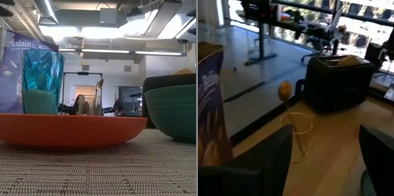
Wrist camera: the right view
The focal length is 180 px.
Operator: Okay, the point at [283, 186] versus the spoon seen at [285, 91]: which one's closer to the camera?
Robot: The point at [283, 186]
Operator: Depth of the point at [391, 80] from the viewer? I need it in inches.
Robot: ~37 in
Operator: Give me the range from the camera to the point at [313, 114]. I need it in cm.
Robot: ~65 cm
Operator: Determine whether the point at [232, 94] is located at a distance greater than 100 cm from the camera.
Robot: Yes
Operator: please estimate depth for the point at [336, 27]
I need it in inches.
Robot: ~93 in
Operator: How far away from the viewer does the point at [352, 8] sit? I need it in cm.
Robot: ~305 cm
